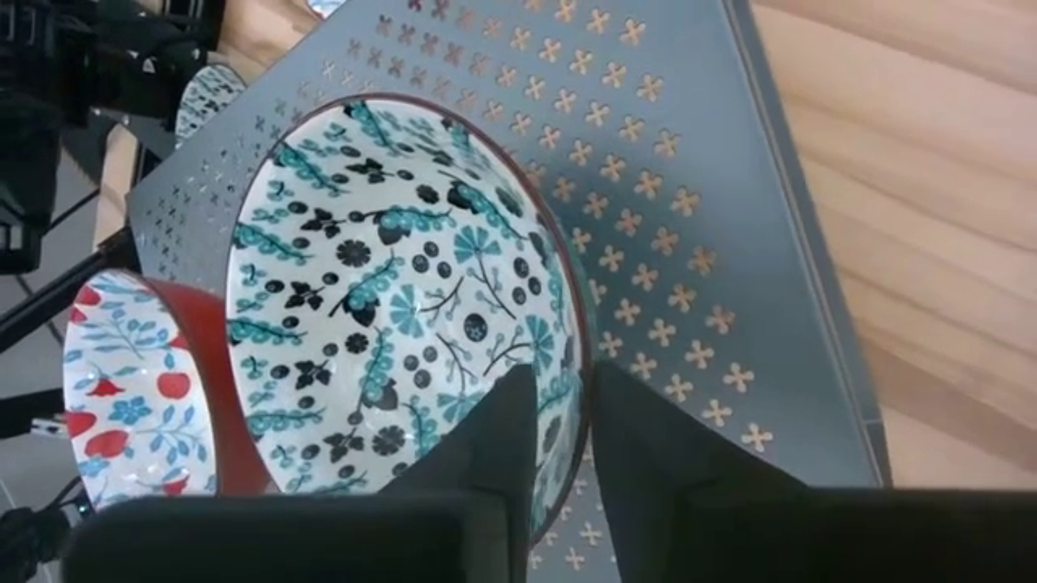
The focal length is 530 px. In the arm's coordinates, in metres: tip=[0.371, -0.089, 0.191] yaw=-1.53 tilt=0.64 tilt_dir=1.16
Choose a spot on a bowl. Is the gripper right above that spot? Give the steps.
Bowl: pixel (405, 284)
Spot straight below the gripper: (647, 348)
Offset right in the picture ≈ -0.077 m
Offset up in the picture ≈ 0.016 m
Picture right, in the arm's axes = (cos(yaw), sin(yaw)) = (cos(-1.53), sin(-1.53)) = (0.041, -0.999)
Picture up, in the arm's axes = (-sin(yaw), cos(yaw)) = (0.999, 0.041)
Move = offset right × picture right + offset up × picture up = -0.077 × (0.041, -0.999) + 0.016 × (0.999, 0.041) = (0.013, 0.078) m
Goal = tip + move = (0.371, -0.089) + (0.013, 0.078) = (0.384, -0.011) m
Distance to move = √(0.013² + 0.078²) = 0.079 m
Lined up (within 0.02 m)? 0.079 ≥ 0.02, so no
